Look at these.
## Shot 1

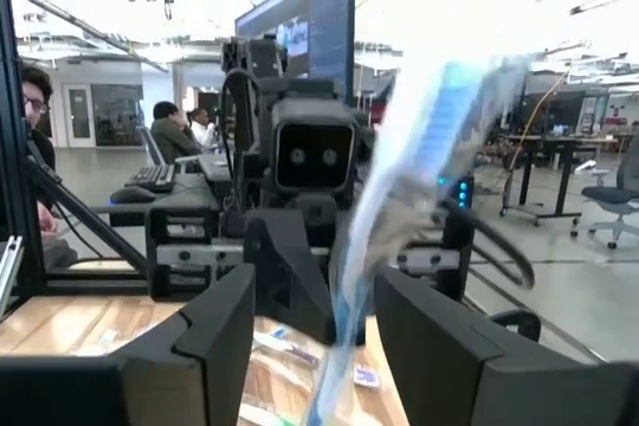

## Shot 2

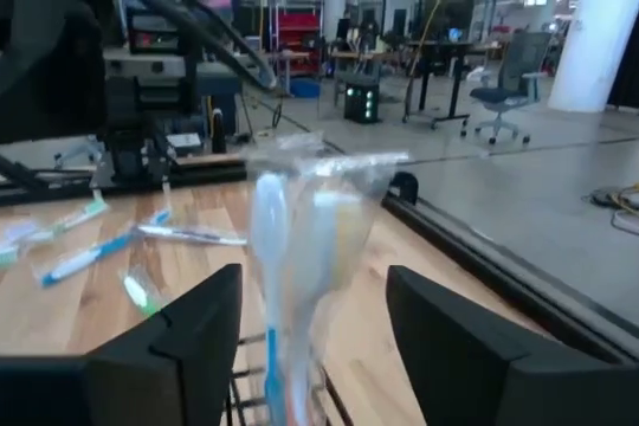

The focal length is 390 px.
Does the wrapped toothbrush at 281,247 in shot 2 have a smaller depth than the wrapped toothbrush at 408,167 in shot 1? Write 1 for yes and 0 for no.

0

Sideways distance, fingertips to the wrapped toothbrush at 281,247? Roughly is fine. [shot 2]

Left 1 cm.

